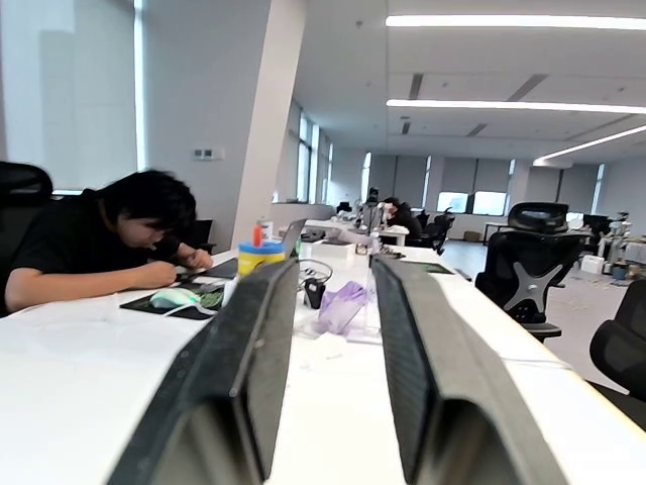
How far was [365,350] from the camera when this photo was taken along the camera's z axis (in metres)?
0.624

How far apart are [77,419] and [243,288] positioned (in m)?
0.468

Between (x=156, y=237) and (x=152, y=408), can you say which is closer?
(x=152, y=408)

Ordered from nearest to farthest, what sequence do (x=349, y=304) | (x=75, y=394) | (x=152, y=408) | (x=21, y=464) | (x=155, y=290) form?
(x=152, y=408) < (x=21, y=464) < (x=75, y=394) < (x=349, y=304) < (x=155, y=290)

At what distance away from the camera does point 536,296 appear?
1.512 metres

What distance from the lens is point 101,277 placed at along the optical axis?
821mm

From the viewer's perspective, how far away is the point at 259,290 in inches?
2.85

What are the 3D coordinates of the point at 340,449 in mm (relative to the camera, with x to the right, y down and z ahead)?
(16, 231, 371)

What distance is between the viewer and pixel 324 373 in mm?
531

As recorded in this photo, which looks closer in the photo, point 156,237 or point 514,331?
point 514,331

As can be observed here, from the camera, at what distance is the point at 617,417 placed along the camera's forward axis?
1.486 feet

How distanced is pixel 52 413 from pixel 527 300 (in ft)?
5.860

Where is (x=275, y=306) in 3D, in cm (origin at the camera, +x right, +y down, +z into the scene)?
(-1.2, 1.1, 7.2)

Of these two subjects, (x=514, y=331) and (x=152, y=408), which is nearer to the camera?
(x=152, y=408)

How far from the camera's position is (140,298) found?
0.824 meters

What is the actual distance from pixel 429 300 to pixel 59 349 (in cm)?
70.5

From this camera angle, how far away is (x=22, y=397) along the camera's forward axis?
409 millimetres

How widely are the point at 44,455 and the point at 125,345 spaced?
0.270 meters

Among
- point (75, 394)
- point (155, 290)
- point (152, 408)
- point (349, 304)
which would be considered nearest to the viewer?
point (152, 408)

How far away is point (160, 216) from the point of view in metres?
0.959

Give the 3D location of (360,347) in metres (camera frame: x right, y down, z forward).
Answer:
(0.070, 0.185, 0.633)

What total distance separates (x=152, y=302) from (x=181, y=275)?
284 millimetres

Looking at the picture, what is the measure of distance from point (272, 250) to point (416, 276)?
0.484 m
